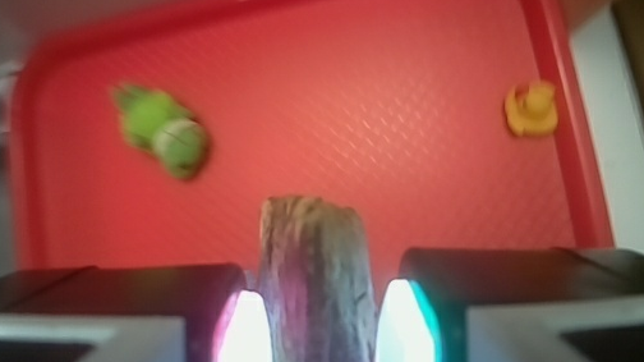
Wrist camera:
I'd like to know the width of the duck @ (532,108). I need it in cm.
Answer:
3
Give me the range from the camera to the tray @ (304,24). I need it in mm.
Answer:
286
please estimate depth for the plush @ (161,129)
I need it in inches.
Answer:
11
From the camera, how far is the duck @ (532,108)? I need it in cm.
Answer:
24
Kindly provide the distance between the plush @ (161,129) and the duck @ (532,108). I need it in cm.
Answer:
23
